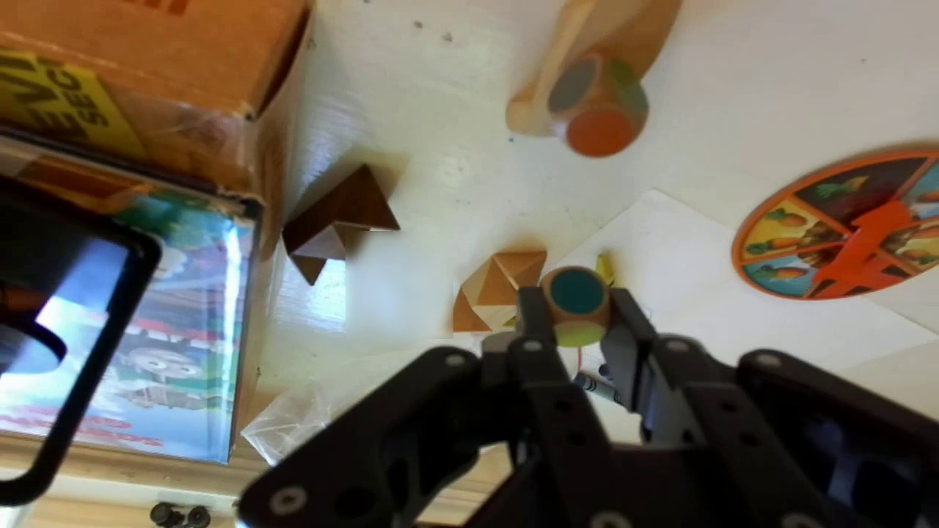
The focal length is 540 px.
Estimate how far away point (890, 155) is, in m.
0.183
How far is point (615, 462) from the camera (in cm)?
8.2
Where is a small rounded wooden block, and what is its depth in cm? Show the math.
Position in the image: (575, 288)
Edges: (568, 267), (590, 343)
Span in the image = sqrt((590 - 568)**2 + (343 - 267)**2) = 79 px
Physical span ~ 2.4 cm
Distance from the camera = focal length * physical span / span in the image = 540 * 2.4 / 79 = 16.4 cm
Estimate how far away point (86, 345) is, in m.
0.194
